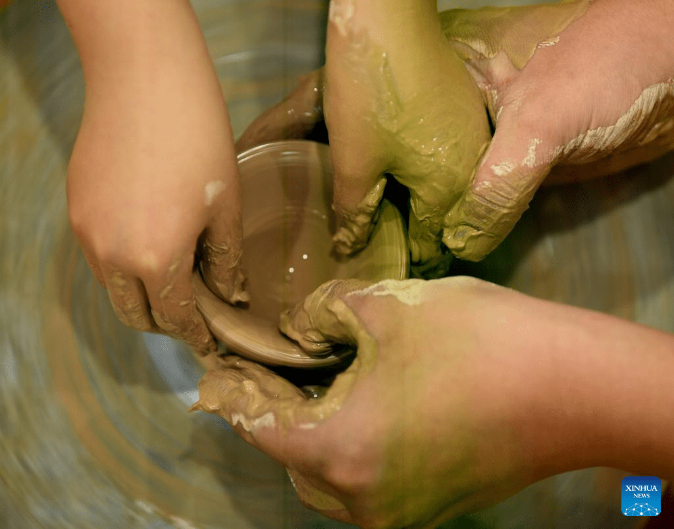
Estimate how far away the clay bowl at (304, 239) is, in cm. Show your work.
Endpoints: (300, 139), (300, 368)
Real span: about 10.7 cm
Span in pixels = 368 - 139 = 229 px
Focal length: about 1270 px
Depth = focal length * real span / span in pixels = 1270 * 10.7 / 229 = 59.3 cm
